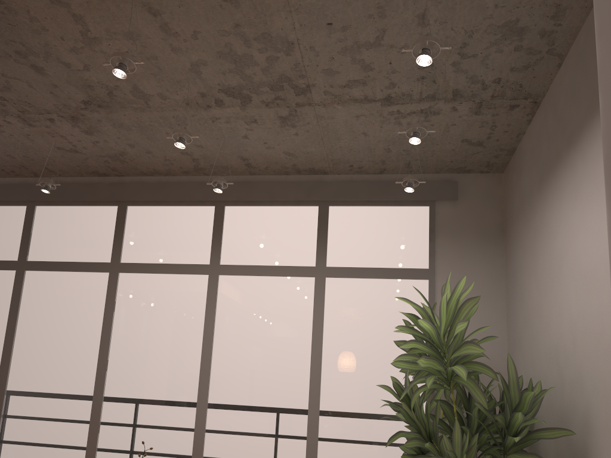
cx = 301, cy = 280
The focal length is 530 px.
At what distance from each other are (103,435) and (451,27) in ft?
14.2

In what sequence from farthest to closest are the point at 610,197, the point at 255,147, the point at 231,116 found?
1. the point at 255,147
2. the point at 231,116
3. the point at 610,197

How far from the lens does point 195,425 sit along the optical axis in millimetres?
4731

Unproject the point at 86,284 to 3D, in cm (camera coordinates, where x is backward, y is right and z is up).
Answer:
(-519, -212, -4)

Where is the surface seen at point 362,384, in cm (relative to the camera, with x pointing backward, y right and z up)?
(-458, 53, -91)

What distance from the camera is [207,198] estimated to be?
5129mm

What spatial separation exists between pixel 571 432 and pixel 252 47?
2.78 m

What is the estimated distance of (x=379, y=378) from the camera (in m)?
4.57

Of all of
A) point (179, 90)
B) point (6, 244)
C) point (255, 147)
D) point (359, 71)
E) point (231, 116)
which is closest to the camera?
point (359, 71)

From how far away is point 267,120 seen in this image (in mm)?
4062

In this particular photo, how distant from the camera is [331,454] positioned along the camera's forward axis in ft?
14.8

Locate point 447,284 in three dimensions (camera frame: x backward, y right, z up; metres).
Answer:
(-3.05, 0.84, -0.03)

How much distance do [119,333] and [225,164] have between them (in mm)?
1902

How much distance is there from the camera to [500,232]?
15.3 ft

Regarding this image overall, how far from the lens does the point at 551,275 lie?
3.31 m

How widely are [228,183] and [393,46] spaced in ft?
5.73

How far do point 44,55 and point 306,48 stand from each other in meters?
1.71

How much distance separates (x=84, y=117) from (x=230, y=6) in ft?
6.25

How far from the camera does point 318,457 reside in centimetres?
452

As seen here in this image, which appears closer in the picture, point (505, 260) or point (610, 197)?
point (610, 197)

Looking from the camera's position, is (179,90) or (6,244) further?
(6,244)

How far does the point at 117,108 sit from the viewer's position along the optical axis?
13.2 ft

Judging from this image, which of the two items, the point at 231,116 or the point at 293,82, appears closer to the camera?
the point at 293,82
